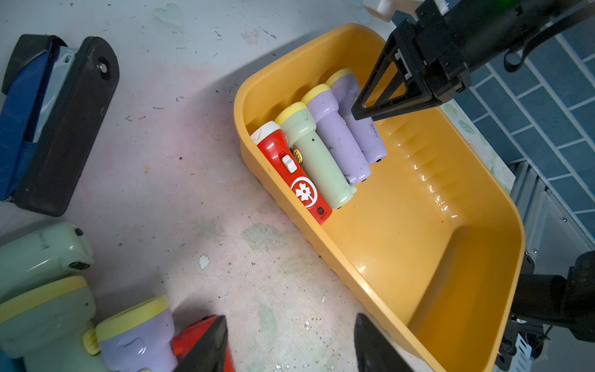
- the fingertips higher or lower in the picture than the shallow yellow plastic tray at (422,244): lower
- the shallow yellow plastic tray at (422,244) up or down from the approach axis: down
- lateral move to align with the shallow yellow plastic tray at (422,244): right by 19 centimeters
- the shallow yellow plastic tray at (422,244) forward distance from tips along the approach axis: 18 centimeters
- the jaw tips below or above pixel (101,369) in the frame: above
